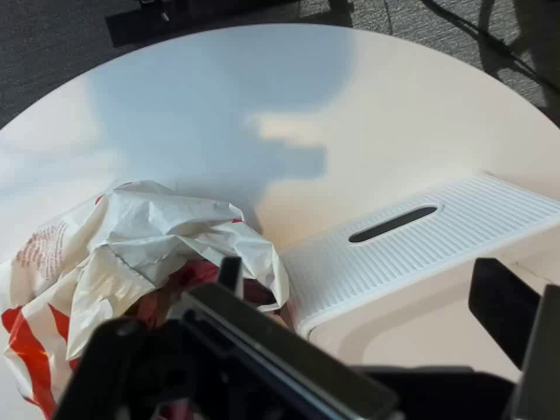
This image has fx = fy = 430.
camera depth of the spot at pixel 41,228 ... 0.474 meters
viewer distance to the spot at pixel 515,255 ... 0.367 meters
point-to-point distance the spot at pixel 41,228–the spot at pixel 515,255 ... 0.478 meters
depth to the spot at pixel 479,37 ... 1.207 meters
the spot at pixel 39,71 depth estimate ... 1.145 meters
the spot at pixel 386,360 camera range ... 0.385 meters
